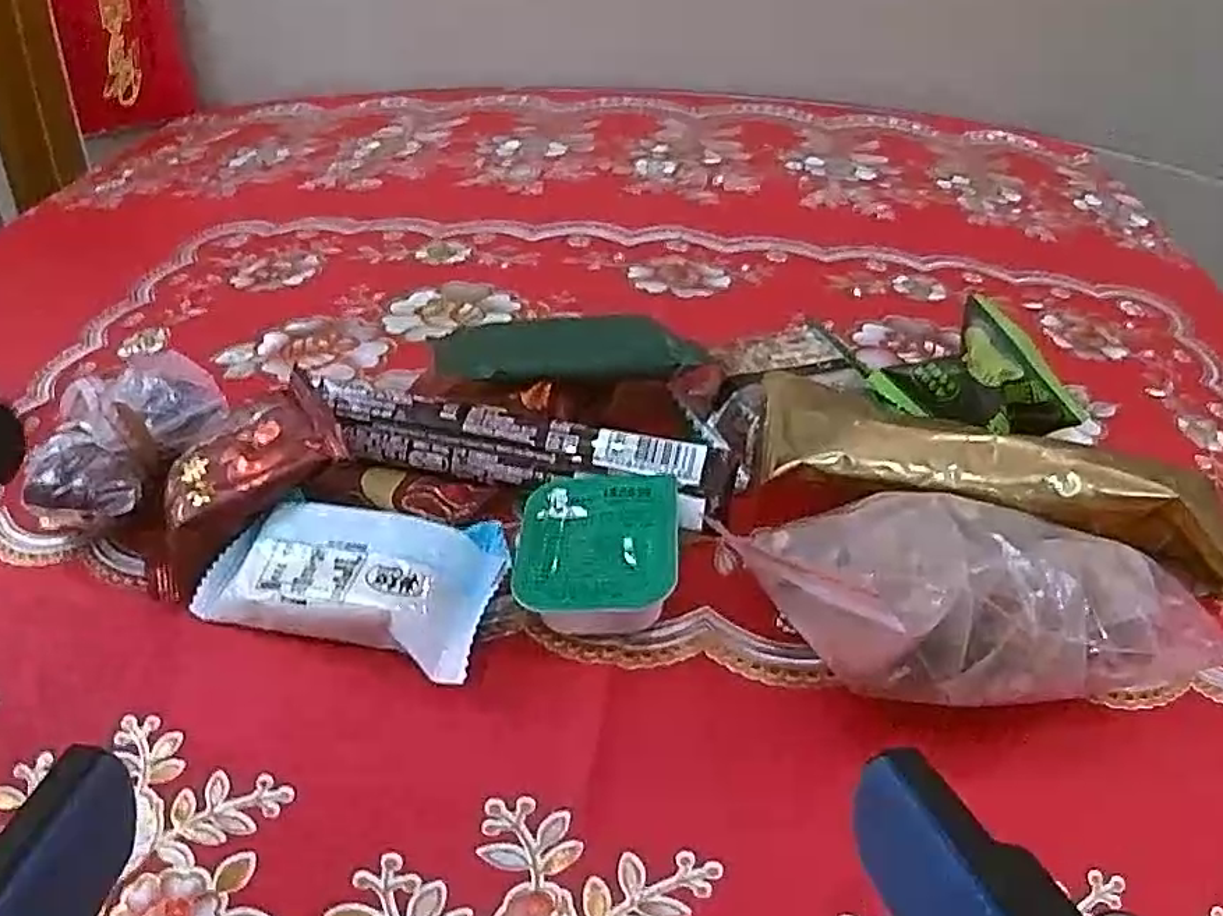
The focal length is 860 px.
Which way, right or left, should the robot turn its wrist to bring the gold pouch to the middle of the picture? Answer: right
The arm sets a ruler down so it separates the white-blue packet at (x=352, y=586) from the green-lidded cup. Which side of the ruler is the white-blue packet at (x=352, y=586) on in the image, right or left? Answer: left
If the image is turned a quarter turn counterclockwise, does the white-blue packet at (x=352, y=586) end up higher or lower than the gold pouch? Answer: lower
